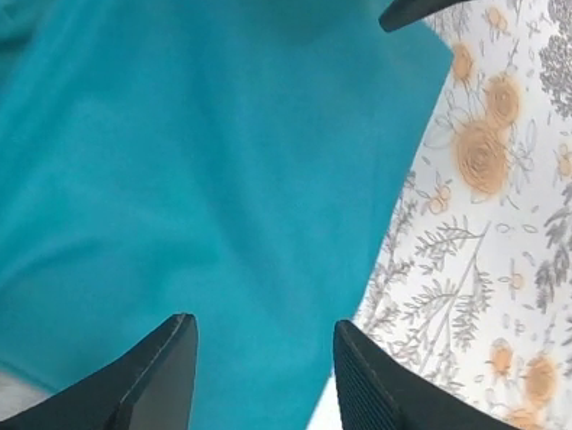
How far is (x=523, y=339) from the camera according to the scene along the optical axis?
1.121ft

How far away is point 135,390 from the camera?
0.295 feet

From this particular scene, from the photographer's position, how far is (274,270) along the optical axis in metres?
0.25

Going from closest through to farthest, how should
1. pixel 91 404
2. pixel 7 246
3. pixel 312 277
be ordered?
pixel 91 404, pixel 7 246, pixel 312 277

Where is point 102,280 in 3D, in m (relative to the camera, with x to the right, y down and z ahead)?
(-0.070, 0.025, 0.212)

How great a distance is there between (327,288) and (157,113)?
110 mm

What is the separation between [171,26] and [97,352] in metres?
0.14

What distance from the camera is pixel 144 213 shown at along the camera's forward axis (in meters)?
0.23

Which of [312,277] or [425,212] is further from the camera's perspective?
[425,212]

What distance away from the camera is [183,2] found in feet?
0.80

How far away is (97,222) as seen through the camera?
0.21 meters

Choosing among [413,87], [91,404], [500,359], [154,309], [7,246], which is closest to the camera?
[91,404]

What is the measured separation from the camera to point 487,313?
328 millimetres

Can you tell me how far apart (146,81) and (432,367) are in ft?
0.67

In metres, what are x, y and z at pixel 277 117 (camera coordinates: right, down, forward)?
(-0.004, -0.043, 0.260)

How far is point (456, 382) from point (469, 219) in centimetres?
9.2

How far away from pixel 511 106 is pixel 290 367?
0.715 feet

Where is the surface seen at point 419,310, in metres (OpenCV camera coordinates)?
(0.071, 0.051, 0.302)

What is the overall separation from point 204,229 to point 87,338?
2.53 inches

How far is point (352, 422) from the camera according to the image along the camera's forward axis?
0.10 m

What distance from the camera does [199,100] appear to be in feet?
0.80

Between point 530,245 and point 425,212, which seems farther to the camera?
point 530,245

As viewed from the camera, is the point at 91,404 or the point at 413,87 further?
the point at 413,87
